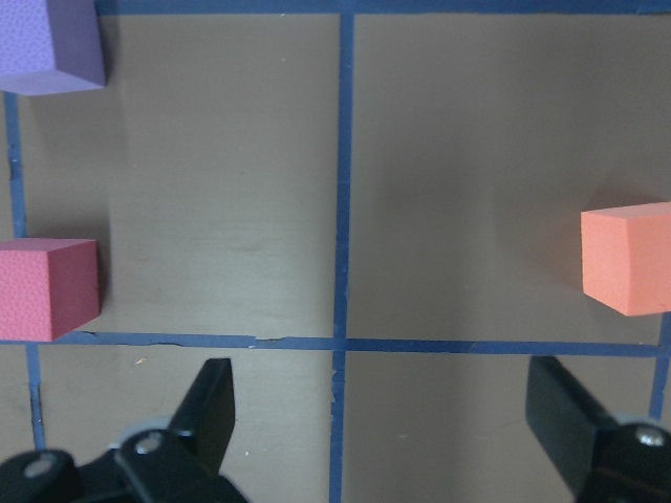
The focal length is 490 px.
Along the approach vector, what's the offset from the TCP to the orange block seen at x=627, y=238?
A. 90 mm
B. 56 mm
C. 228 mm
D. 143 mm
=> D. 143 mm
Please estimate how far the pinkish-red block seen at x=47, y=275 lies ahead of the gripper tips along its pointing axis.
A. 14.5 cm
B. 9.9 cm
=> A. 14.5 cm
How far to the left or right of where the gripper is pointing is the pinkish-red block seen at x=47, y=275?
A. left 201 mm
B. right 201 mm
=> A. left 201 mm
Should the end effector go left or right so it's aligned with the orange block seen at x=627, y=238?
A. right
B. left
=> A. right
